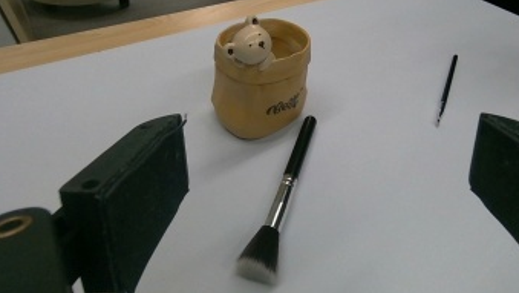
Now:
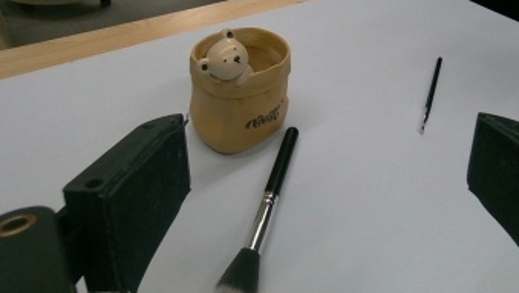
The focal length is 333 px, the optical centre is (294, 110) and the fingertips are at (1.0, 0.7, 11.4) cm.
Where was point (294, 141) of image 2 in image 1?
[312, 130]
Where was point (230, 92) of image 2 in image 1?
[253, 77]
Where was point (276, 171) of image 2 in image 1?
[295, 156]
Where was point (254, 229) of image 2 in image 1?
[274, 209]
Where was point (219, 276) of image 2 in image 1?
[239, 253]
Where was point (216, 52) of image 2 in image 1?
[241, 38]
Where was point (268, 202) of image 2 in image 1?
[287, 184]
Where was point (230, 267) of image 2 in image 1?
[251, 243]
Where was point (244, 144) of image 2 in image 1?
[264, 131]
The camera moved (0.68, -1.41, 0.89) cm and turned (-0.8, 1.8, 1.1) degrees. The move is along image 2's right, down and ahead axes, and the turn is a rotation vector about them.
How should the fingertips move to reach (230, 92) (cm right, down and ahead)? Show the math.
Same point in image 1: (253, 77)
Lens distortion: small
Corrected for the turn = (253, 77) rotated by (0.8, -1.8, -1.1) degrees = (242, 73)
Parallax in y = 73 - 92 = -19 px
Pixels from centre = 73 - 110 = -37 px
Depth = (focal length · move down - pixels from centre · move ahead) / parallax = (333 · (-1.41) - (-37) · 0.89) / (-19) = (-469.53 - (-32.93)) / (-19) = -436.6 / (-19) = 23.0 cm
Right of the camera = (x - centre x) · depth / focal length = (230 - 294) · 23.0 / 333 = -4.4 cm
Down from the camera = (y - centre y) · depth / focal length = (92 - 110) · 23.0 / 333 = -1.2 cm
From the fingertips = (right, down, depth) - fingertips = (-4.4, -1.2, 23.0) - (1.0, 0.7, 11.4) = (-5.4, -1.9, 11.6) cm
Would the fingertips close on that exact spot? no
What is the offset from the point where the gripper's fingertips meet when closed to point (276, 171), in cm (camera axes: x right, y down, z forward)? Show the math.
Same point in image 1: (295, 156)
Lens distortion: small
Corrected for the turn = (295, 156) rotated by (0.8, -1.8, -1.1) degrees = (285, 151)
Parallax in y = 151 - 171 = -20 px
Pixels from centre = 151 - 110 = 41 px
Depth = (focal length · move down - pixels from centre · move ahead) / parallax = (333 · (-1.41) - 41 · 0.89) / (-20) = (-469.53 - 36.49) / (-20) = -506.02 / (-20) = 25.3 cm
Right of the camera = (x - centre x) · depth / focal length = (276 - 294) · 25.3 / 333 = -1.4 cm
Down from the camera = (y - centre y) · depth / focal length = (171 - 110) · 25.3 / 333 = 4.6 cm
From the fingertips = (right, down, depth) - fingertips = (-1.4, 4.6, 25.3) - (1.0, 0.7, 11.4) = (-2.4, 3.9, 13.9) cm
Would the fingertips close on that exact spot? no
